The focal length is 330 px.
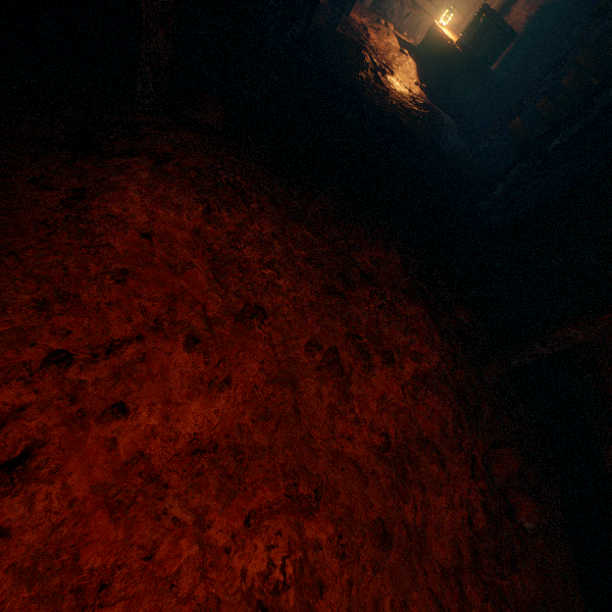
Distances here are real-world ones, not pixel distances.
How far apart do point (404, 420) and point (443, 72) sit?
10031mm

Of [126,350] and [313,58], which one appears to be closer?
[126,350]

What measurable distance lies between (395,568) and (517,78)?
1175cm

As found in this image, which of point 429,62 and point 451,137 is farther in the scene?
point 429,62

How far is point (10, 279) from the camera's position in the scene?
174 centimetres

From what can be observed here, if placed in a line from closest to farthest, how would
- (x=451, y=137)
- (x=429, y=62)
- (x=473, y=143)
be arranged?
(x=451, y=137)
(x=473, y=143)
(x=429, y=62)

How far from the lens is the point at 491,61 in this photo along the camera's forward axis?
9.18m

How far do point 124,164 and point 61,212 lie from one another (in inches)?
24.3

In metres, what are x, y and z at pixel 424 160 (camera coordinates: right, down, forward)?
(2.08, -2.53, 5.72)

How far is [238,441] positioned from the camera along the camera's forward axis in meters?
1.93

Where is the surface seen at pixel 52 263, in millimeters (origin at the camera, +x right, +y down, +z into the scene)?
(-1443, -239, 1874)

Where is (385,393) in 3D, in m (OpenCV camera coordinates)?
(0.63, 0.69, 2.56)

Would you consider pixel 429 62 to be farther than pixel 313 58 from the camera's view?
Yes

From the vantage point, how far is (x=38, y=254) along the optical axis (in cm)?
187

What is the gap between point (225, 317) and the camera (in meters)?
2.25

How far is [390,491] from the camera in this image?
2239mm

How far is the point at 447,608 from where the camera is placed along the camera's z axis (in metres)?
1.96

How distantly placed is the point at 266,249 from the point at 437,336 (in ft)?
5.98

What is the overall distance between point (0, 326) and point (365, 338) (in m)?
2.27

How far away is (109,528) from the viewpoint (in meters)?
1.40

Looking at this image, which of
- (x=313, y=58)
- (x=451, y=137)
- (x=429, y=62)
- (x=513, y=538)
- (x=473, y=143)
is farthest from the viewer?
(x=429, y=62)

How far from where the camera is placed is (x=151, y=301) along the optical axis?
2097 millimetres

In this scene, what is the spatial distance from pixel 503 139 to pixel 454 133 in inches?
88.5
